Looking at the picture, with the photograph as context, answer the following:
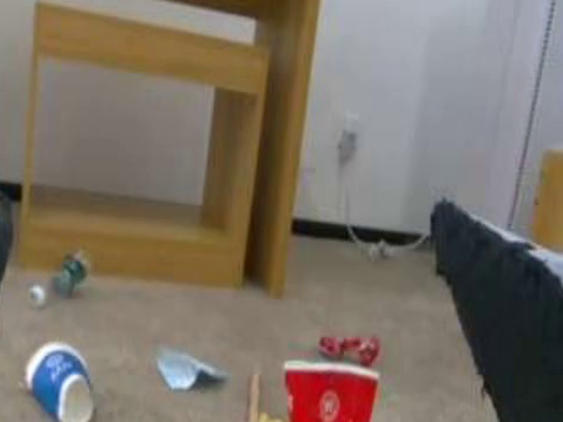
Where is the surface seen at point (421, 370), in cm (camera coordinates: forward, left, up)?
(131.7, -29.9, -26.7)

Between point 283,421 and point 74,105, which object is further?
point 74,105

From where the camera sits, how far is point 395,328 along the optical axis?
1534 mm

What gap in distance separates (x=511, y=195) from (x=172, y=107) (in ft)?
3.670

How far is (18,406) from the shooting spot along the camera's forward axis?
2.641 ft

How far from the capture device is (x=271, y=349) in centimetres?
122.3

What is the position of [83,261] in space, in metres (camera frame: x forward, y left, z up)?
(1.225, 0.451, -0.086)

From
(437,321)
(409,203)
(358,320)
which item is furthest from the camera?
(409,203)

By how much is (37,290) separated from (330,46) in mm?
1432

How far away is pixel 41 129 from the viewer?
182.9 centimetres

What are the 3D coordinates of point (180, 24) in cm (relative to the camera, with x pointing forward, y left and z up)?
(202.6, 37.0, 50.6)

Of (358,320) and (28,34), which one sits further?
(28,34)

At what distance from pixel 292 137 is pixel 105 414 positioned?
0.808m

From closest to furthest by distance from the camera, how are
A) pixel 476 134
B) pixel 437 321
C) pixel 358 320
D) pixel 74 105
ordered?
pixel 358 320, pixel 437 321, pixel 74 105, pixel 476 134

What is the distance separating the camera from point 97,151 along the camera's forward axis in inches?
75.11

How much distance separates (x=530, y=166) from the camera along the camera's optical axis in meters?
1.892

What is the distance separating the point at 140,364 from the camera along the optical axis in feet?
3.327

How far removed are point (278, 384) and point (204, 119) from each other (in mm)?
1120

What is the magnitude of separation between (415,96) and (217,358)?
1.527m

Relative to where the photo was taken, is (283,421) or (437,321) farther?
(437,321)

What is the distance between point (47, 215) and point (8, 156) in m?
0.558

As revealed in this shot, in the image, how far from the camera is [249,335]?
49.46 inches

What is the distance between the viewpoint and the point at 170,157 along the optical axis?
6.615 ft
